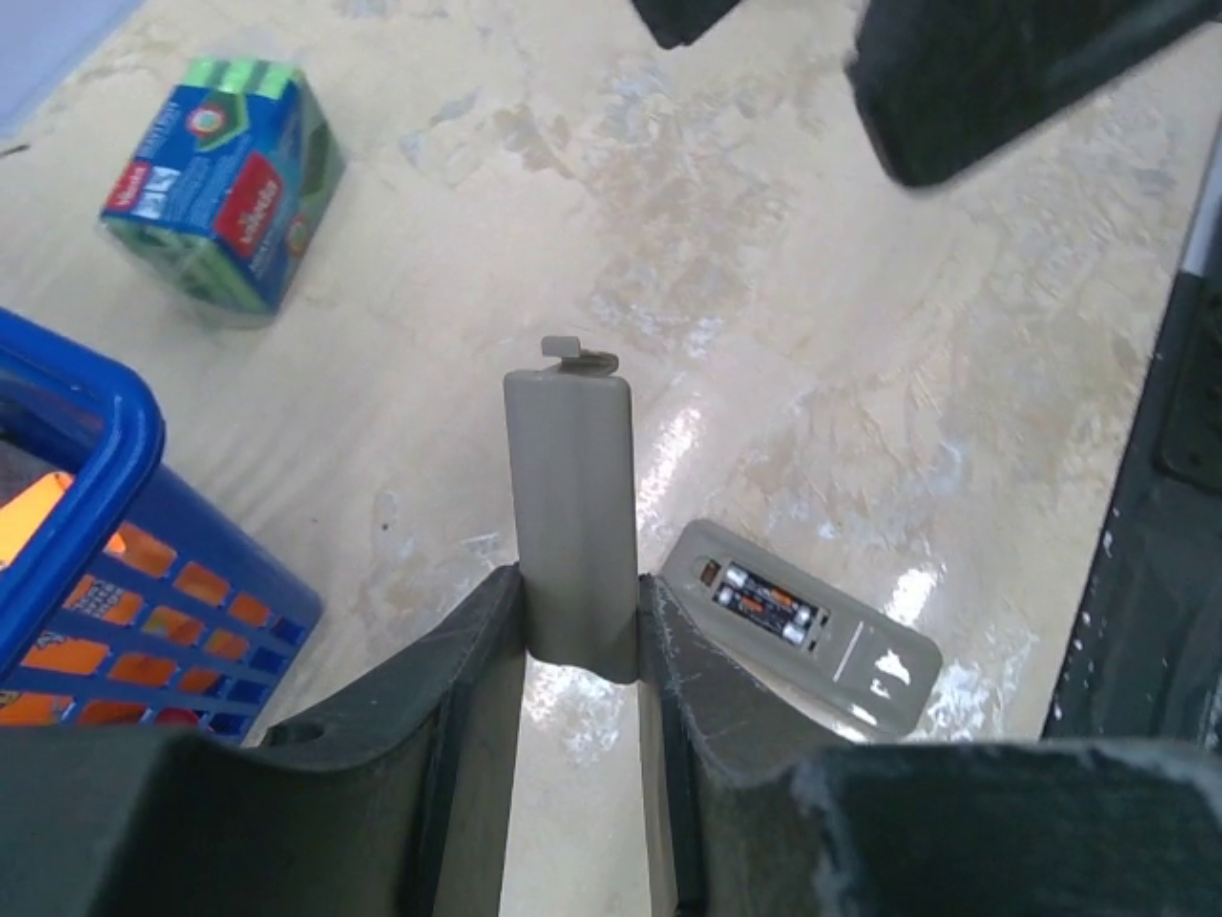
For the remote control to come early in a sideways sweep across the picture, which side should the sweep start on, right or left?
Right

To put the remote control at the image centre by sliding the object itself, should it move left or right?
Left

